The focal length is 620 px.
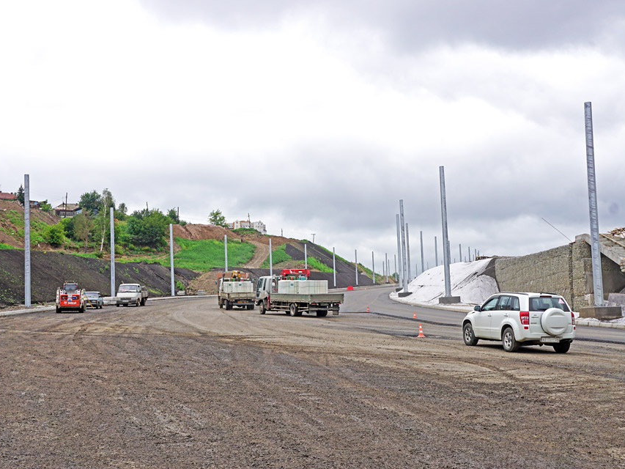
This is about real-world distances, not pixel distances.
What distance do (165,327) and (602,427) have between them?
2102cm

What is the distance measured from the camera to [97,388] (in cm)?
1105

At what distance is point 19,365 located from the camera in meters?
14.3

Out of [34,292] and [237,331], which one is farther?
[34,292]

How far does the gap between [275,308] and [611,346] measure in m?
22.7

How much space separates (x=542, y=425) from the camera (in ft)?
26.1

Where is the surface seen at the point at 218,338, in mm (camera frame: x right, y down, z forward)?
(-3115, 3471, 20653)

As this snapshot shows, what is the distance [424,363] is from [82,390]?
23.9ft

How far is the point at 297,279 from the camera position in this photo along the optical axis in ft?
122

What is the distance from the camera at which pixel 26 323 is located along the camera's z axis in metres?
29.9

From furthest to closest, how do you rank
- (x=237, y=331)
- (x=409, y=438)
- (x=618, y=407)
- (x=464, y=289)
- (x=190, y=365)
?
(x=464, y=289) > (x=237, y=331) > (x=190, y=365) > (x=618, y=407) > (x=409, y=438)

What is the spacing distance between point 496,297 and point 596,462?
11805 millimetres

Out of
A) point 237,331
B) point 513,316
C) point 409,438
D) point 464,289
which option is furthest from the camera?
point 464,289

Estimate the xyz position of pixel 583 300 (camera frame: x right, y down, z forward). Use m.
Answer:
(14.93, 3.66, 34.06)

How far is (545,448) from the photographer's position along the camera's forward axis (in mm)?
6848

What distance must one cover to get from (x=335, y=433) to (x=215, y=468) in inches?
73.9

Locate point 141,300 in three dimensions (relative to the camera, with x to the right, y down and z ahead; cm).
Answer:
(-1489, 570, 5407)

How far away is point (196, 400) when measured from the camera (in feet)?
32.1

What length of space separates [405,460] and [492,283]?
48.1 m

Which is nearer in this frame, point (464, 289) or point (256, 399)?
point (256, 399)

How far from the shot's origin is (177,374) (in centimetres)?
1267

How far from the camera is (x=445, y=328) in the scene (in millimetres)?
26013
